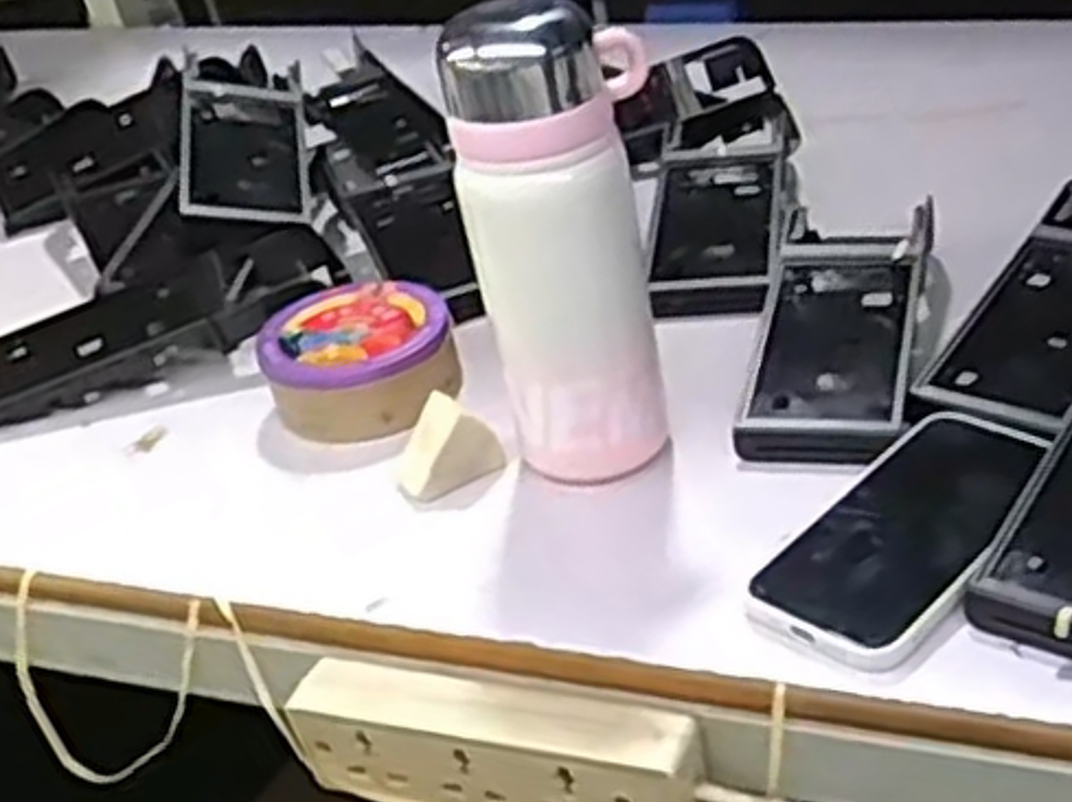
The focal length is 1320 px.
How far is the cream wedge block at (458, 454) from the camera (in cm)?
61.5
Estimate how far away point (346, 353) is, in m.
0.657
